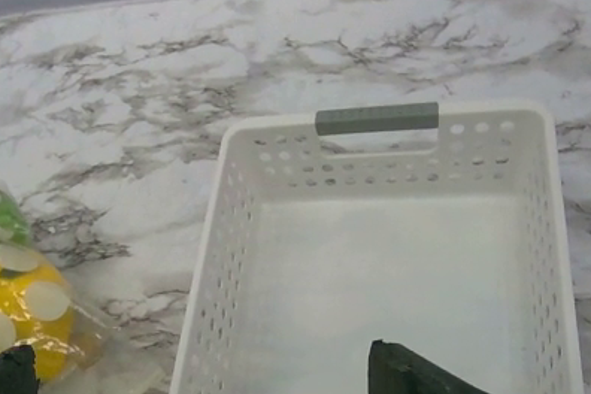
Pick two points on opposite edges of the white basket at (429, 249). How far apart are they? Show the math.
Real size ≈ 21.0 cm
Edge pixels: (188, 309), (580, 387)
Apparent size = √((580 - 188)² + (387 - 309)²) = 400 px
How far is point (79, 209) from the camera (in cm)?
53.7
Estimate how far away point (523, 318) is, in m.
0.374
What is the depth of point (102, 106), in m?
0.595
